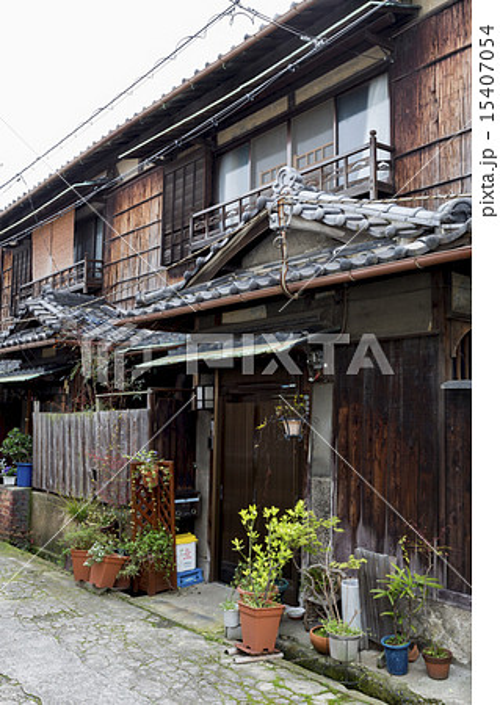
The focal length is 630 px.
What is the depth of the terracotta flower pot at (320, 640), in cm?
666.4
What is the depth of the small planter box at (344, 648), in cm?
636.7
